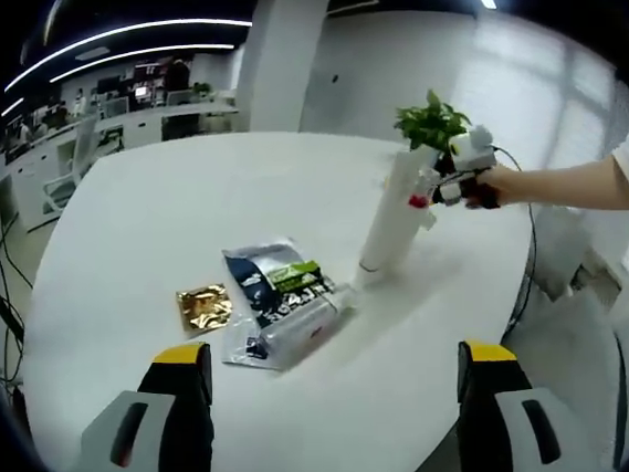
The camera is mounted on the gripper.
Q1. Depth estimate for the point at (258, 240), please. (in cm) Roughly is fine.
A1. 36 cm

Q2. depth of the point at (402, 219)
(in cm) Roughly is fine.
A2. 28 cm

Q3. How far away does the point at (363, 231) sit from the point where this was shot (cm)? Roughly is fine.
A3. 44 cm

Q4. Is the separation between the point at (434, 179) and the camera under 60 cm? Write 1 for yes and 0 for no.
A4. 1

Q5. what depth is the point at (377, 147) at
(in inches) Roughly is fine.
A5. 47 in

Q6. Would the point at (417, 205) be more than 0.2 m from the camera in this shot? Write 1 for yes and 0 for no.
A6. 1

